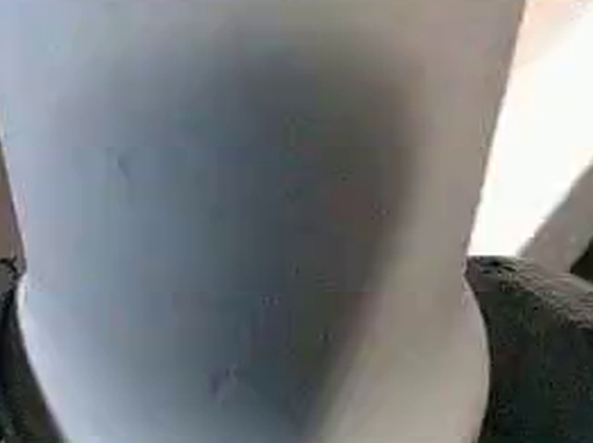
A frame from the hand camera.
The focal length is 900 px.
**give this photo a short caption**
close-up of a pale, shadowed surface

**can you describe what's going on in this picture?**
a smooth, pale object fills most of the view, with a big soft shadow across it. dark, rough-looking parts show at the lower left and right edges, and there's a very bright patch on the right.

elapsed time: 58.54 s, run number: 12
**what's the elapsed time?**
58.54 s

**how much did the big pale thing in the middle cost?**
can't tell from a photo

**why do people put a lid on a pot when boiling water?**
it keeps the heat in so the water boils faster.

**i need the depth for point column 528, row 389
Use a full sentence.**
Looking through the camera, point column 528, row 389 is about 8.4 centimeters away.

**depth from camera for the point at column 238, row 129
Use a full sentence.**
The distance from the camera to the point at column 238, row 129 is 5.3 centimeters.

